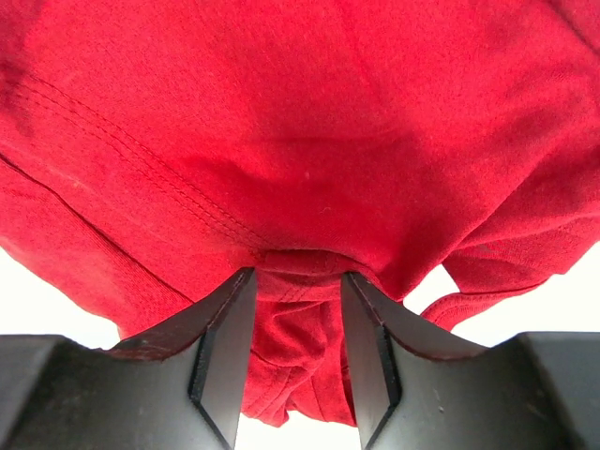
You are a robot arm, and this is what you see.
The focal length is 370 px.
- Find which of the red cloth at (309,122) and the point at (569,374) lies farther from the camera.
- the red cloth at (309,122)
- which is deeper the point at (303,363) or the point at (456,44)
- the point at (303,363)
- Find which of the point at (188,420) and the point at (463,153) lies farther from the camera.
- the point at (463,153)
- Where along the depth axis is the point at (374,279), counting from the camera?
- 17.0cm
- how far is it the point at (569,374) to the point at (188,420)
- 5.8cm
- What is the depth value of the point at (254,256)?
- 16.0cm
